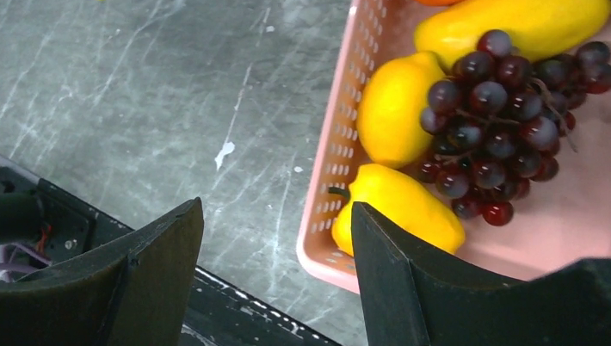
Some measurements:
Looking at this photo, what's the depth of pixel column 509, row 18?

approx. 246 millimetres

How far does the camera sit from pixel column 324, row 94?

approx. 346 millimetres

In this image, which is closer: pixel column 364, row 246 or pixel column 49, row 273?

pixel column 49, row 273

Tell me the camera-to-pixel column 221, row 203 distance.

approx. 384 millimetres

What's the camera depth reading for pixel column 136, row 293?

approx. 86 millimetres

